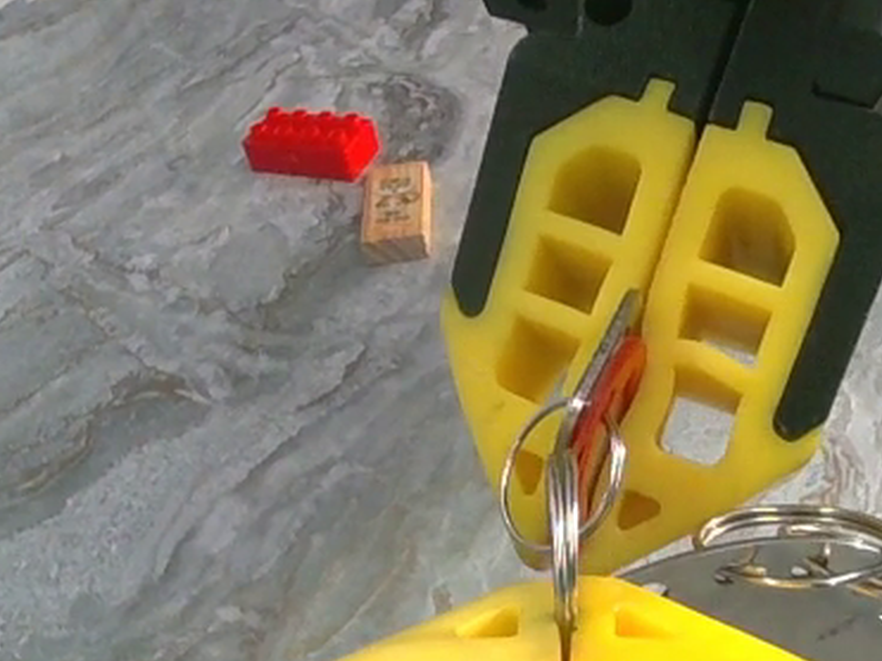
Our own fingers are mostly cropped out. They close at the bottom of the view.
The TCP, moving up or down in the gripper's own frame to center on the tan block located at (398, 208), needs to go 85 millimetres down.
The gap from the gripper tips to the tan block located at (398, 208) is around 359 millimetres.
